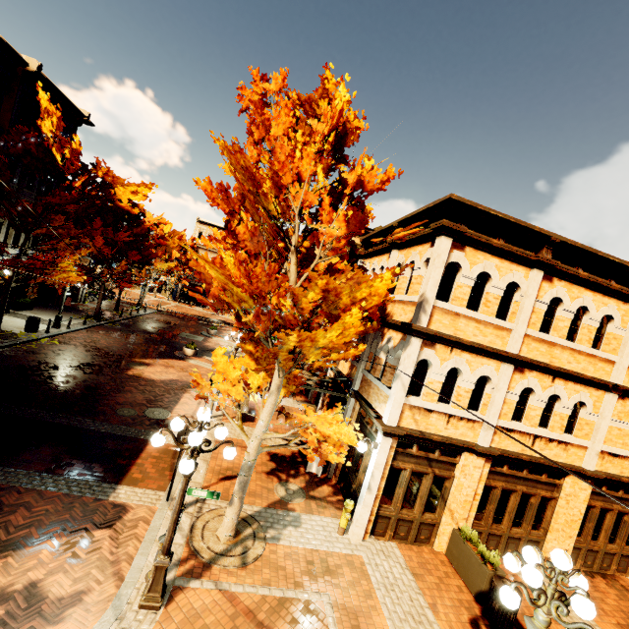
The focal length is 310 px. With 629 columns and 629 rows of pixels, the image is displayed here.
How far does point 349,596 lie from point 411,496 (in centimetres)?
326

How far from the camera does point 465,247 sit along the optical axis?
867 cm

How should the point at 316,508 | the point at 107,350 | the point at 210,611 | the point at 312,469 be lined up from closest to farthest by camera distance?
the point at 210,611 → the point at 316,508 → the point at 312,469 → the point at 107,350

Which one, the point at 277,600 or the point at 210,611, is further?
the point at 277,600

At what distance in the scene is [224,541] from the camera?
7441mm

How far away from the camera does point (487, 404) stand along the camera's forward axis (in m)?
9.21

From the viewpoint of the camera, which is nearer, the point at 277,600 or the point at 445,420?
the point at 277,600

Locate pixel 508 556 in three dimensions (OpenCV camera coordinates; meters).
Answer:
(3.05, 3.81, 4.94)

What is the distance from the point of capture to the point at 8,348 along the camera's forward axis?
15.2m

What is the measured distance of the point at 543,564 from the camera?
450cm

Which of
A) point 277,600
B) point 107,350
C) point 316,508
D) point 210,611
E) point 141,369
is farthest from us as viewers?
point 107,350

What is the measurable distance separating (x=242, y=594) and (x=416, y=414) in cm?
574

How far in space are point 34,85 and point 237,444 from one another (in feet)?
75.5

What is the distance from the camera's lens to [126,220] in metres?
24.6

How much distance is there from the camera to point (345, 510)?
8789 millimetres

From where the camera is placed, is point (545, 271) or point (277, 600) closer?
point (277, 600)

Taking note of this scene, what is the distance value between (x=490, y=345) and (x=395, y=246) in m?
4.55

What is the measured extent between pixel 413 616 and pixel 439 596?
4.08ft

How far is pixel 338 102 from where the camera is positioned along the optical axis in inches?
258

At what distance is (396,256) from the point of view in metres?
11.4

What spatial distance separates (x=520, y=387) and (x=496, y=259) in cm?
386

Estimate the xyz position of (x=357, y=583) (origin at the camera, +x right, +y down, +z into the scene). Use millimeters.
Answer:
(1008, 6337, 7414)

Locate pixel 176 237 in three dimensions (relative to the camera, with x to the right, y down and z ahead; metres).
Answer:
(-15.12, -8.45, 34.44)
